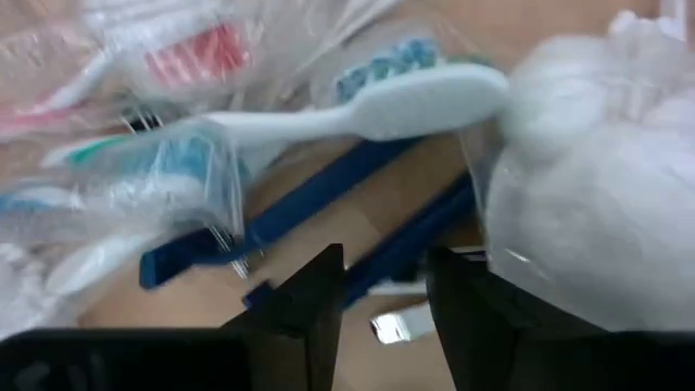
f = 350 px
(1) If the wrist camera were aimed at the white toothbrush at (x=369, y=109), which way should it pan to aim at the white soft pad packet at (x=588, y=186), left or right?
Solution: Right
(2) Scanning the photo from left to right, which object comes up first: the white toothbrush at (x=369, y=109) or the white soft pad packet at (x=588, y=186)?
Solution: The white toothbrush
